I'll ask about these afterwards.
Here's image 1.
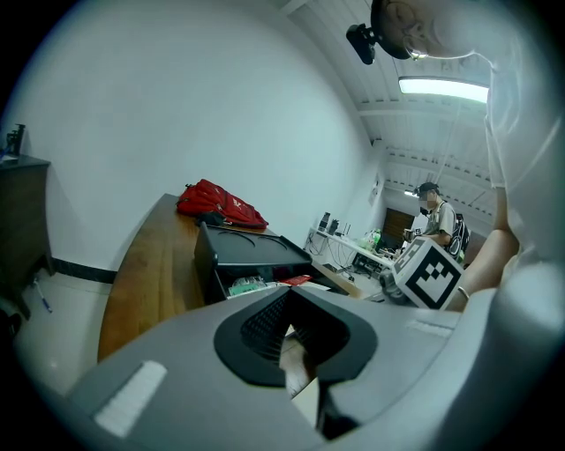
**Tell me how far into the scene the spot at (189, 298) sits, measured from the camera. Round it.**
approximately 7 inches

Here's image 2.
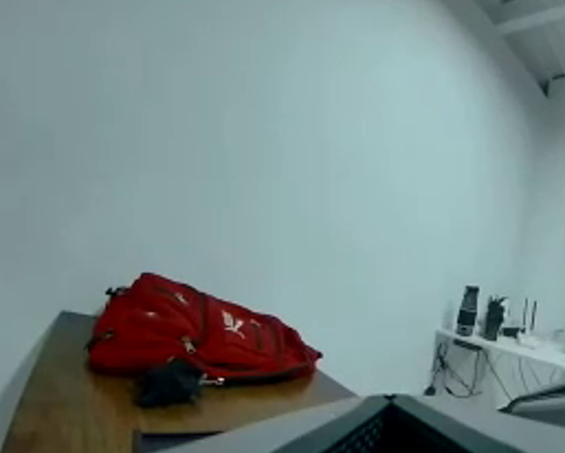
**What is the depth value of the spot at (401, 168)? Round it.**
approximately 52 inches

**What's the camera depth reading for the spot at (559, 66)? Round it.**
approximately 77 inches

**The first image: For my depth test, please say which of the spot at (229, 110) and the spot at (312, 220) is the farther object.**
the spot at (312, 220)

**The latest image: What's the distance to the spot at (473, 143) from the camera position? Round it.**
approximately 62 inches

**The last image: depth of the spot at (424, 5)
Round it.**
approximately 54 inches

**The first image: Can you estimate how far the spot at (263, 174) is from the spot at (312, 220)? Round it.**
approximately 36 inches

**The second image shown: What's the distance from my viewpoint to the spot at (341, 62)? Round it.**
approximately 46 inches

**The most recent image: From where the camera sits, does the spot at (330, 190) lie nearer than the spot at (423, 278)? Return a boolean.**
true

